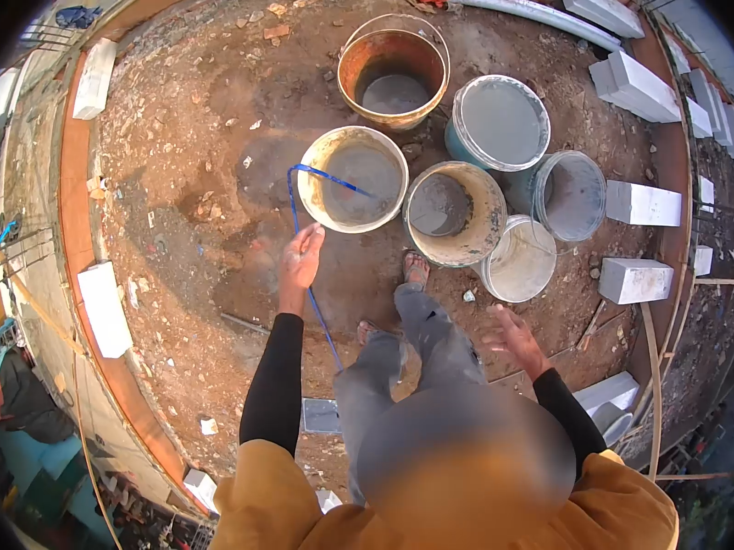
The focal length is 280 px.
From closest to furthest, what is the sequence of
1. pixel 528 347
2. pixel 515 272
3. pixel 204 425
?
1. pixel 528 347
2. pixel 515 272
3. pixel 204 425

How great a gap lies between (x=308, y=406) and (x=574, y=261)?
1501 mm

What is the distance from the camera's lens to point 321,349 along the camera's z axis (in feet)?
4.096

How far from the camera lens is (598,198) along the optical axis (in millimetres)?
697

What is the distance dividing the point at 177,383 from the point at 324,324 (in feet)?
3.447

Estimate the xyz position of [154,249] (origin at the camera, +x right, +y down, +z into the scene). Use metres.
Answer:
(-1.083, -0.149, 1.133)

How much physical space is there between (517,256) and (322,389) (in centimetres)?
109.6

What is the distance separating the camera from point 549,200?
3.161ft

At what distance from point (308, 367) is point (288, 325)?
956 mm

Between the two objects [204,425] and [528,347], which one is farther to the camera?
[204,425]

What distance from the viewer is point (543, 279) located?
2.834 ft

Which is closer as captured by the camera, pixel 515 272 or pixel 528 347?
pixel 528 347

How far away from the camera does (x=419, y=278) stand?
1.111 meters

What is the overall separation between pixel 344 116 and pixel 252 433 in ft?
3.476

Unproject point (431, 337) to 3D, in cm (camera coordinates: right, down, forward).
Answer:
(20.2, 19.4, 84.7)

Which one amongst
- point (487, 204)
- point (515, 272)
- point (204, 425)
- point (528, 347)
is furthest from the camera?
point (204, 425)

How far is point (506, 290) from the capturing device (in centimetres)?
98.3

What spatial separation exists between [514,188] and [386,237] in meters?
0.543

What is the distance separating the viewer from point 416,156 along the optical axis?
3.252 ft

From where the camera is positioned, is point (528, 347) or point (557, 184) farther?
point (557, 184)

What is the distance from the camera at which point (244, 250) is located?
1150 mm

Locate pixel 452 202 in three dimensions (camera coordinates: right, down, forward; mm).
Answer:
(331, -287, 1047)

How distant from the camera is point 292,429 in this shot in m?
0.362
